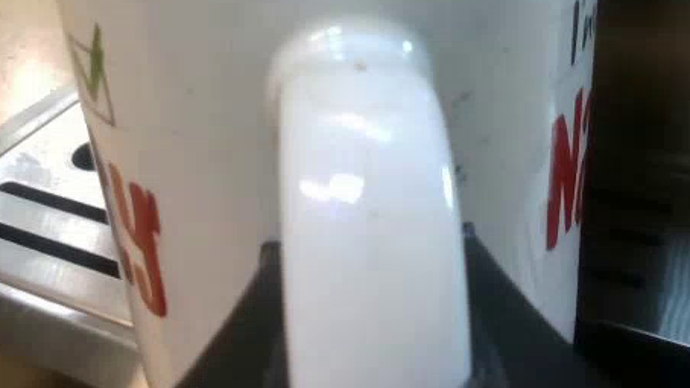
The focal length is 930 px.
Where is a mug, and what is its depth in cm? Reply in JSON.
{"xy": [329, 0], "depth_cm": 11.5}
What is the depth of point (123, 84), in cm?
12.5
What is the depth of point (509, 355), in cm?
7.9
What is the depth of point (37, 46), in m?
0.472
